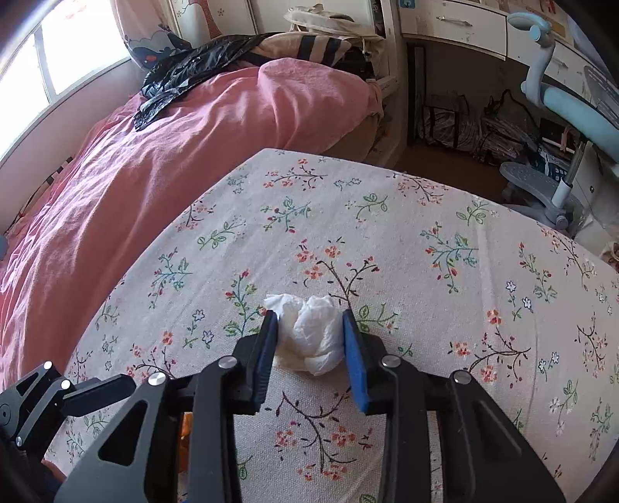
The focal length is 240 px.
So how far away from us is point [404, 142] in this picture? Answer: Its depth is about 96.7 centimetres.
So how far away from us is point [339, 247] in this picture? Answer: Its depth is about 16.0 centimetres.
So how far away from us is point [304, 159] in this picture? Answer: Its depth is about 23.0 centimetres.
So how far away from us is point [390, 140] in this picture? Answer: Its depth is about 87.4 centimetres.
So how far away from us is point [177, 288] in this picture? Answer: Its depth is about 16.0 centimetres.
So how far away from us is point [452, 315] in this picture? Answer: Its depth is about 11.8 centimetres.
what is distance of point [452, 194] to the camera Answer: It's roughly 17.4 centimetres from the lens.
